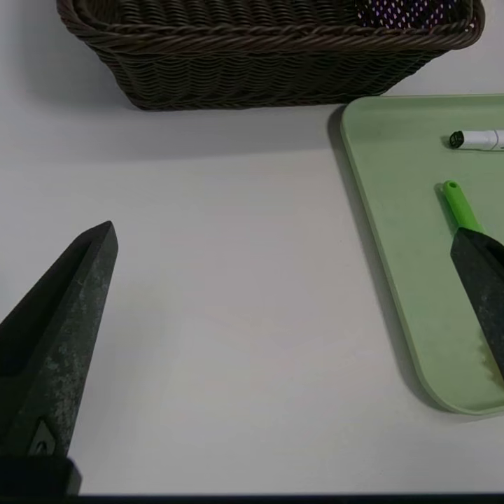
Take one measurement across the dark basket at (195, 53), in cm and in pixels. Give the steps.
True span ≈ 24.1 cm
Opposite edges: (99, 54), (440, 54)
Apparent span = 440 - 99 = 341 px
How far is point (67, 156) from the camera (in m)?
0.342
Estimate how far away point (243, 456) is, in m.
0.266
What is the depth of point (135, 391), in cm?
27.4
